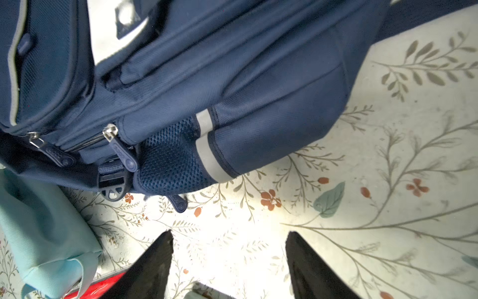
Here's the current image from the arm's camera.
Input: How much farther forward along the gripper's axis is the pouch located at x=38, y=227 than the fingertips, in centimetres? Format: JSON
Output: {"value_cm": 6.6}
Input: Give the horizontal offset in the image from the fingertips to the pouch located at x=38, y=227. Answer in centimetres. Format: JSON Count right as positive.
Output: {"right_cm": -20.7}
